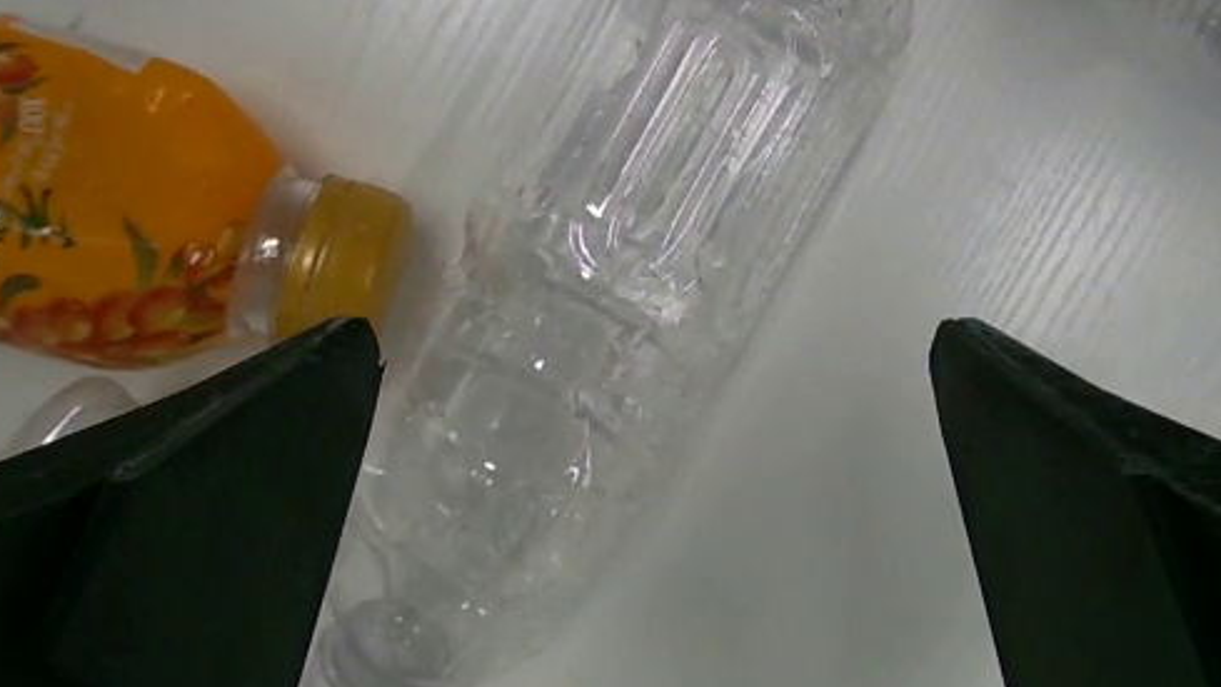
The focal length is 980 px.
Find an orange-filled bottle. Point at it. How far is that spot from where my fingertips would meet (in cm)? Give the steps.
Where the fingertips would meet: pixel (650, 338), depth ≈ 14.9 cm
Orange-filled bottle: pixel (58, 218), depth ≈ 17.7 cm
Forward = object depth − fingertip depth = 17.7 − 14.9 = 2.8 cm
Right of the fingertips ≈ -10.9 cm
Down from the fingertips ≈ -1.9 cm
Straight-line distance = √(forward² + right² + down²) = √(2.8² + (-10.9)² + (-1.9)²) = 11.4 cm
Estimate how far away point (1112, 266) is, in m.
0.25
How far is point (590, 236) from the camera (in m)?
0.24
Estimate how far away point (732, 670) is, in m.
0.26
